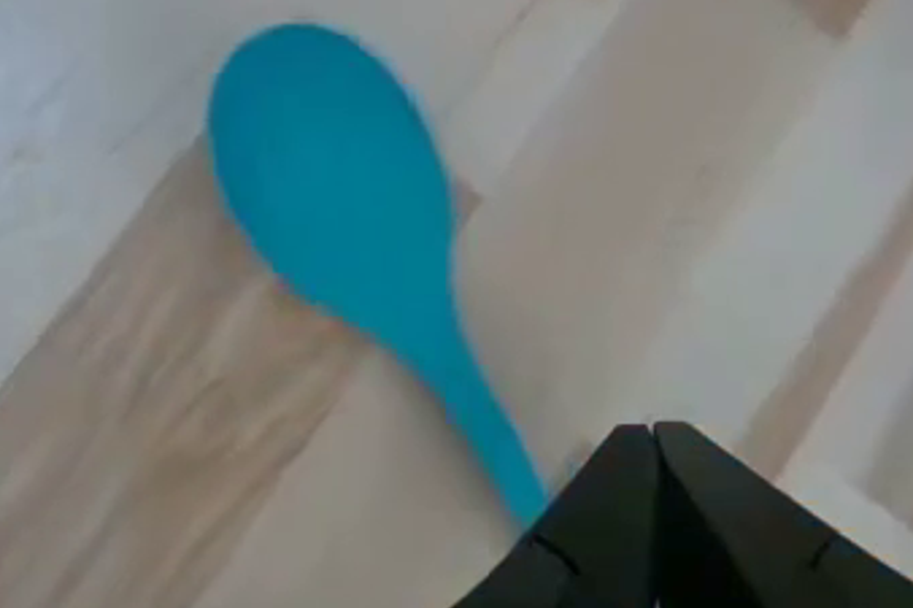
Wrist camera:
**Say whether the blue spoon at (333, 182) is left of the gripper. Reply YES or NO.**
YES

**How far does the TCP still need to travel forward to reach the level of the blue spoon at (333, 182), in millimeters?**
It's 54 mm.

